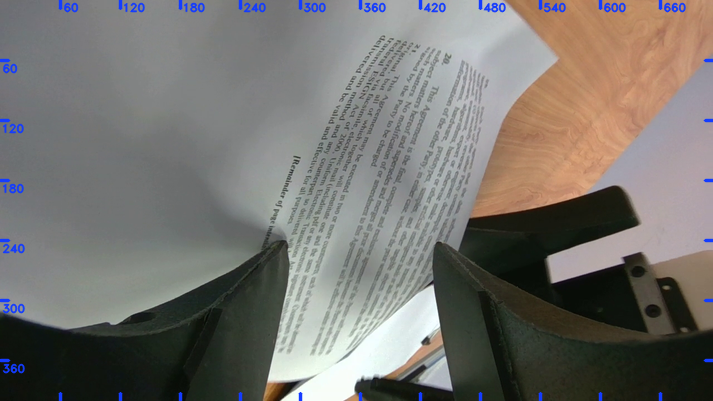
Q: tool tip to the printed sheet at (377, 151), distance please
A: 0.041m.
